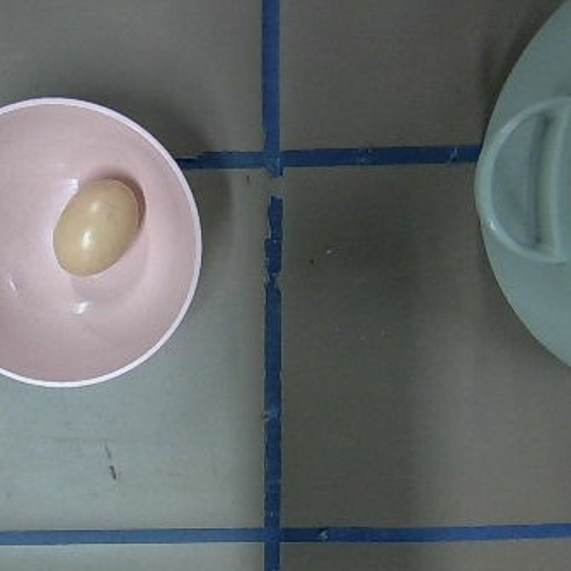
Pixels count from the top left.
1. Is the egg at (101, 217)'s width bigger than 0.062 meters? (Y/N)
N
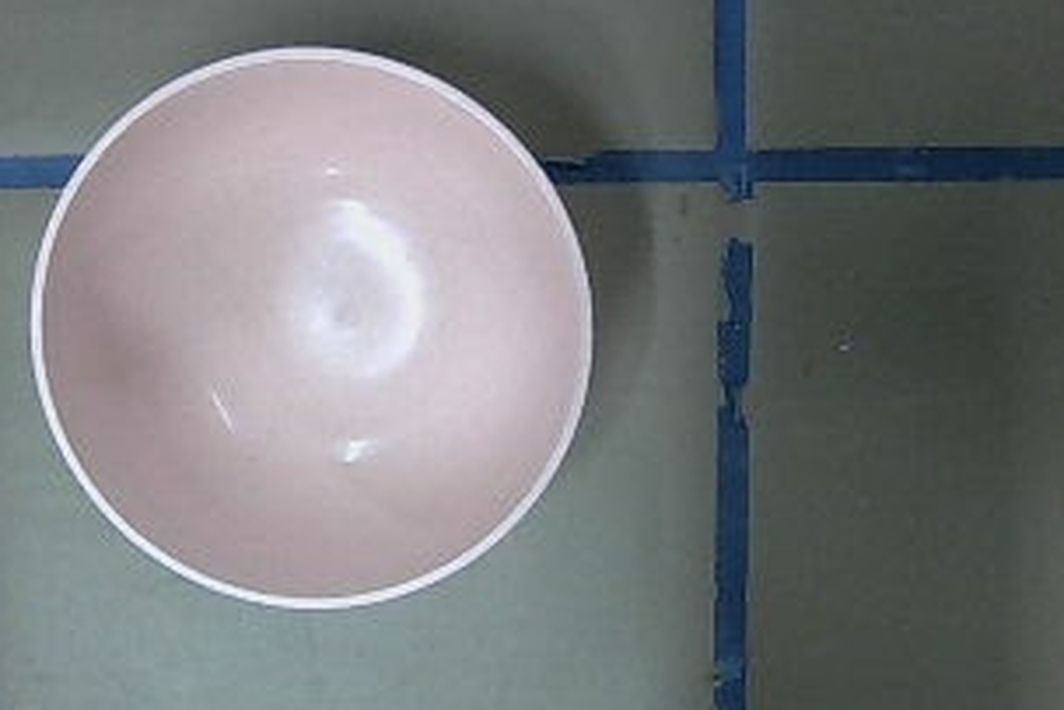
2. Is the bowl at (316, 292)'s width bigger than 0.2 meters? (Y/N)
N
